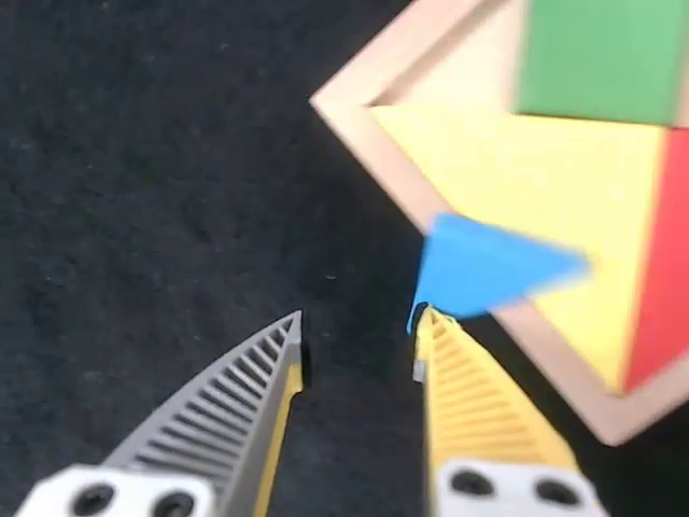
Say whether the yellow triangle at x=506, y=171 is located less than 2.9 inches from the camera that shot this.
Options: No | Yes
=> No
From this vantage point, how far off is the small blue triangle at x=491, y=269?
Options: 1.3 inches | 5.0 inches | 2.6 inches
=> 5.0 inches
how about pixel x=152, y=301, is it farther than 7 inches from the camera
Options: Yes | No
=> No
